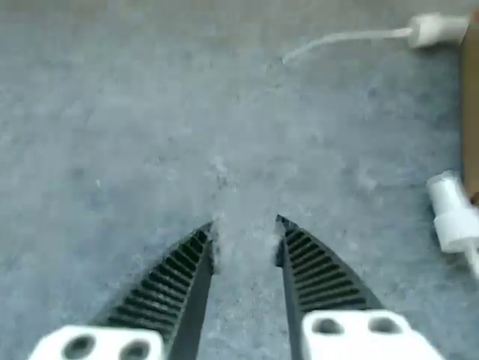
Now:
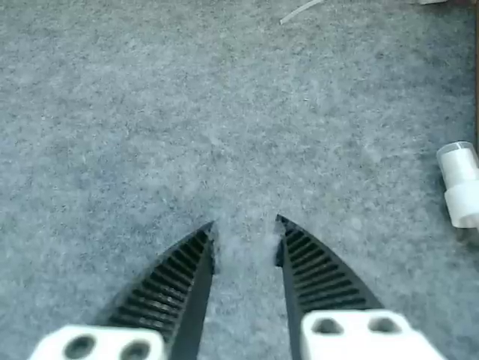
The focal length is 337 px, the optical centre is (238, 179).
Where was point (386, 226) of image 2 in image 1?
[380, 249]
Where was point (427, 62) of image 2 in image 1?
[416, 100]
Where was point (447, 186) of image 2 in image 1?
[436, 213]
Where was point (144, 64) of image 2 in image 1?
[155, 96]
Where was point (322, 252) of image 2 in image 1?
on the gripper
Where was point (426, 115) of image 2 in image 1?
[415, 148]
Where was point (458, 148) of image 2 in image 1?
[446, 178]
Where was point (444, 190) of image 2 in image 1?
[434, 217]
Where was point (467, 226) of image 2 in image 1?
[455, 251]
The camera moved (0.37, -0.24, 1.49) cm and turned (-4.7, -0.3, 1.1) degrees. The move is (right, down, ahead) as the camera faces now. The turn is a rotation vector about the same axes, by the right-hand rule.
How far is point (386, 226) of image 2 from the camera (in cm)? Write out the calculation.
In image 1: (380, 249)
Lens distortion: small
With the camera's turn undone = (380, 249) rotated by (4.7, 0.3, -1.1) degrees = (381, 218)
Disparity in y = 218 - 226 = -8 px, too small to triangulate
Depth by eye: about 17.9 cm
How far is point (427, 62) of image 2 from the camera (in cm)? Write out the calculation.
In image 1: (416, 100)
Lens distortion: small
With the camera's turn undone = (416, 100) rotated by (4.7, 0.3, -1.1) degrees = (421, 66)
Disparity in x = 421 - 427 = -6 px, too small to triangulate
Depth by eye: about 22.5 cm
